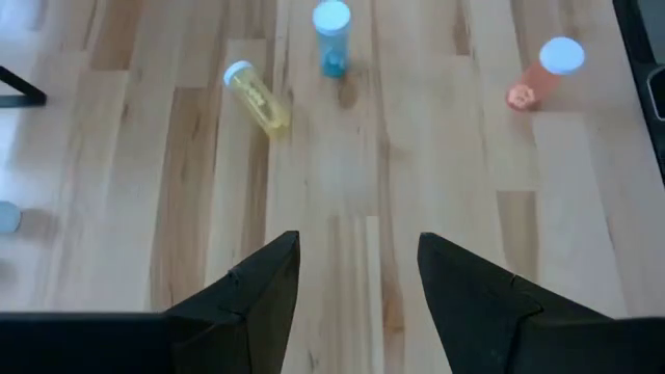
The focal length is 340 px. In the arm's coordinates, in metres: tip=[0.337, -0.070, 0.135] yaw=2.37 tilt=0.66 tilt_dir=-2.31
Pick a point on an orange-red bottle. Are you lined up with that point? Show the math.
Orange-red bottle: at (559, 62)
Spot straight below the gripper: (354, 275)
Gap right in the image ~ 0.141 m
Gap up in the image ~ 0.135 m
Image right, in the arm's axes = (cos(yaw), sin(yaw)) = (cos(2.37), sin(2.37)) = (-0.717, 0.697)
Image up, in the arm's axes = (-sin(yaw), cos(yaw)) = (-0.697, -0.717)
Move = gap right * image right + gap up * image up = 0.141 * (-0.717, 0.697) + 0.135 * (-0.697, -0.717) = (-0.195, 0.001) m
Target = tip + move = (0.337, -0.070) + (-0.195, 0.001) = (0.142, -0.069) m
Distance to move = sqrt((-0.195)**2 + 0.001**2) = 0.195 m
Lined up (within 0.02 m)? 0.195 >= 0.02, so no
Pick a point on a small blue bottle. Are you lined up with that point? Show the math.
Small blue bottle: at (330, 17)
Spot straight below the gripper: (354, 275)
Gap right in the image ~ -0.015 m
Gap up in the image ~ 0.174 m
Image right, in the arm's axes = (cos(yaw), sin(yaw)) = (cos(2.37), sin(2.37)) = (-0.717, 0.697)
Image up, in the arm's axes = (-sin(yaw), cos(yaw)) = (-0.697, -0.717)
Move = gap right * image right + gap up * image up = -0.015 * (-0.717, 0.697) + 0.174 * (-0.697, -0.717) = (-0.111, -0.135) m
Target = tip + move = (0.337, -0.070) + (-0.111, -0.135) = (0.226, -0.205) m
Distance to move = sqrt((-0.111)**2 + (-0.135)**2) = 0.175 m
Lined up (within 0.02 m)? 0.175 >= 0.02, so no
